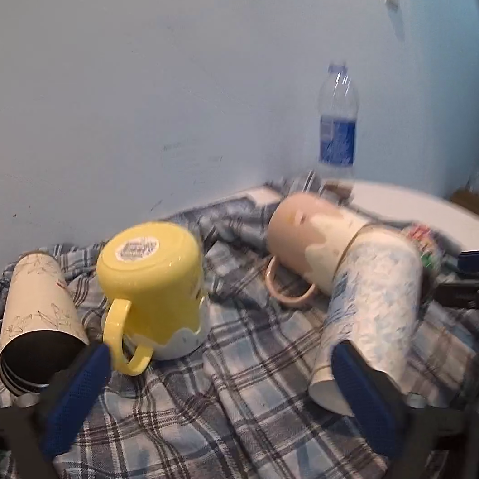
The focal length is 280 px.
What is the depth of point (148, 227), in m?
0.225
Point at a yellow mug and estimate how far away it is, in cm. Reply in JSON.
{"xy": [149, 270], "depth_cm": 18.4}
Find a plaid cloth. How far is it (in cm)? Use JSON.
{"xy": [215, 448], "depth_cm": 14.7}
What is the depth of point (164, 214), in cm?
43.8
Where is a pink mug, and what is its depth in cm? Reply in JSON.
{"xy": [310, 233], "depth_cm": 24.6}
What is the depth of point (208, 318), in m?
0.243
